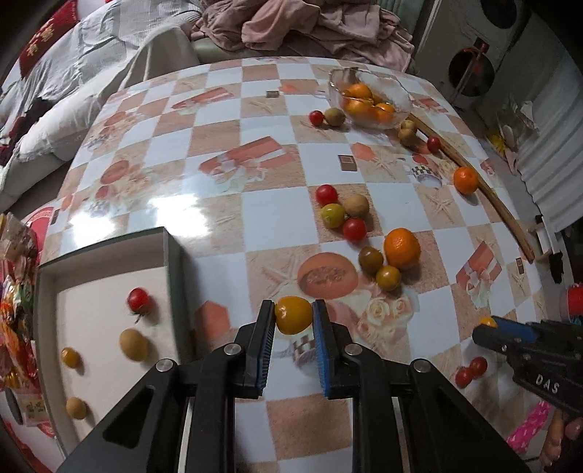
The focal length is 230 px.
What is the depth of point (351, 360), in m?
0.07
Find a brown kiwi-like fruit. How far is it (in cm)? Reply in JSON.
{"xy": [356, 205], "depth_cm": 19.5}
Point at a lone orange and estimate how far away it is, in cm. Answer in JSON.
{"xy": [465, 179], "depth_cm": 22.4}
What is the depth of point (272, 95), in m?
0.29
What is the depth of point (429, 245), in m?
0.21
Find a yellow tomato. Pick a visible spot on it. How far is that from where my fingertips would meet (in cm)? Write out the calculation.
Where the fingertips would meet: pixel (293, 306), depth ≈ 13.1 cm
Yellow tomato: pixel (293, 314), depth ≈ 11.2 cm
Ahead = object depth − fingertip depth = 11.2 − 13.1 = -1.9 cm
Right of the fingertips ≈ 0.0 cm
Down from the fingertips ≈ -0.1 cm
Distance = √(ahead² + right² + down²) = √((-1.9)² + 0.0² + (-0.1)²) = 1.9 cm
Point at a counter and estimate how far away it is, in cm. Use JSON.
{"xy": [218, 203], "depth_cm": 21.1}
